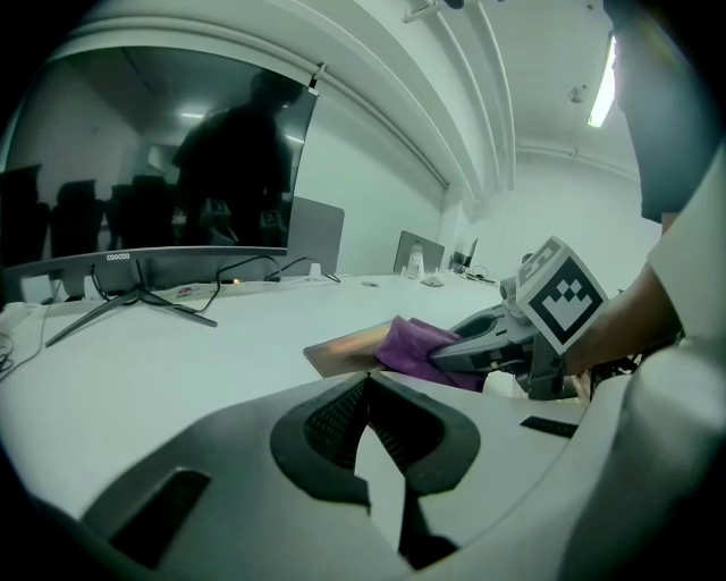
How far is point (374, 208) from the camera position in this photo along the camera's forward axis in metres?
1.07

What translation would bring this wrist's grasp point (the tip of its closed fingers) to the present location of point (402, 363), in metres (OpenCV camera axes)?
(0.041, 0.044, 0.101)

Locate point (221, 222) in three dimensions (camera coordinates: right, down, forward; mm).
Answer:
(-239, -111, 227)

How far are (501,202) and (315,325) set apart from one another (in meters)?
3.24

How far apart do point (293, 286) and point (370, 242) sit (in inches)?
30.52

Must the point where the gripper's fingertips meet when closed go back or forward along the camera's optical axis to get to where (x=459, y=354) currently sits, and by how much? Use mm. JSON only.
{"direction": "forward", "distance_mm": 53}

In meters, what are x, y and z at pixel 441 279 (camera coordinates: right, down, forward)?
(0.530, -0.065, 1.122)

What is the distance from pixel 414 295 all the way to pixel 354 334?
375 mm

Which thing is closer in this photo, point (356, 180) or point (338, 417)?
point (338, 417)

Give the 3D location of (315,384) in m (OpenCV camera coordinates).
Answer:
(-0.028, 0.054, 0.088)

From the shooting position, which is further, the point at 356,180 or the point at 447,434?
the point at 356,180

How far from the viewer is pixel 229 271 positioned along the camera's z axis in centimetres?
37.1

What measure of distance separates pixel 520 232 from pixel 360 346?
10.327ft

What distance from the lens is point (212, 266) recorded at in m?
0.34

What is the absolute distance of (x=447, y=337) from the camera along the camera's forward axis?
0.20 m

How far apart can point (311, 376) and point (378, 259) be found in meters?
1.13

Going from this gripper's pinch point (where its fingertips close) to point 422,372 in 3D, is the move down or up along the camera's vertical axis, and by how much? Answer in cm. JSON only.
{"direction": "down", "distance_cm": 5.4}

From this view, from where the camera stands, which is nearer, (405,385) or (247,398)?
(405,385)

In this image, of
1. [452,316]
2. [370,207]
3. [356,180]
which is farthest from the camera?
[370,207]

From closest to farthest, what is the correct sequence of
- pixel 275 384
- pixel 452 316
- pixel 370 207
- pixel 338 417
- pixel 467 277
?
pixel 338 417
pixel 275 384
pixel 452 316
pixel 370 207
pixel 467 277

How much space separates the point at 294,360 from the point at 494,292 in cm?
136.0

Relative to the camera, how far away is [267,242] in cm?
29.5

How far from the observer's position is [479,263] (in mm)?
2464

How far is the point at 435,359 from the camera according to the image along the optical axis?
190 millimetres

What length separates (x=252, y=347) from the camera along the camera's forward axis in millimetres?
204

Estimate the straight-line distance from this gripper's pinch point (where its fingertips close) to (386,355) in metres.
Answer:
0.12

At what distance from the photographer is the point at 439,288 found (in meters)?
0.81
